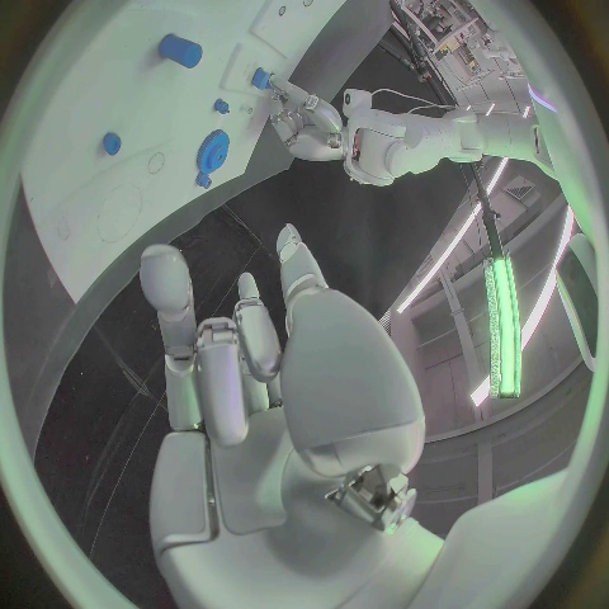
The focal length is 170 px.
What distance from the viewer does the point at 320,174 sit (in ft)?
2.86

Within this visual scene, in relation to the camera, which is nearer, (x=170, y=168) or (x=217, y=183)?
(x=170, y=168)

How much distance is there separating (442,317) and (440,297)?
271 mm

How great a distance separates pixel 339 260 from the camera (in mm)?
1121

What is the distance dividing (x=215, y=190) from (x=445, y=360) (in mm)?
3311

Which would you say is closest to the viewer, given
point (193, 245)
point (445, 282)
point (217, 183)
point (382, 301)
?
point (217, 183)

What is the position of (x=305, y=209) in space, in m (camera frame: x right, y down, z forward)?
(0.039, -0.454, 0.972)

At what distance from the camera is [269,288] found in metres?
1.04

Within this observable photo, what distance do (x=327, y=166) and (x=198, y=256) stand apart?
31.52 inches

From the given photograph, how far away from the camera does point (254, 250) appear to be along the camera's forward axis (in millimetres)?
1019

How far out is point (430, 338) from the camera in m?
2.31

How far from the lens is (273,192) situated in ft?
3.02

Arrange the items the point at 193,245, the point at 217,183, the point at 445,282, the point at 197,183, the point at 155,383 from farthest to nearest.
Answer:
the point at 445,282 → the point at 193,245 → the point at 155,383 → the point at 217,183 → the point at 197,183

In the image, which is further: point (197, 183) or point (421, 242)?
point (421, 242)

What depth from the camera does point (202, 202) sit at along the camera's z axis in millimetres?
292

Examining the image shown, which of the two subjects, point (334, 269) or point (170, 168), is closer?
point (170, 168)

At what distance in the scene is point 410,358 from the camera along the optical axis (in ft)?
7.11

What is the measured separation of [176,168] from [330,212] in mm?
933

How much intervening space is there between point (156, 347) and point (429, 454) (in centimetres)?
232.2

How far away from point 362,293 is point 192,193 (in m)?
1.21

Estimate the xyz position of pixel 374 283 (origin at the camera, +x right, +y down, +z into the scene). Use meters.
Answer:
(0.570, -0.122, 1.200)

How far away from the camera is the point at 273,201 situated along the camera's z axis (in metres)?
0.95

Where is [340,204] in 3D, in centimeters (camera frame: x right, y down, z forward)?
(25.4, -48.0, 95.1)
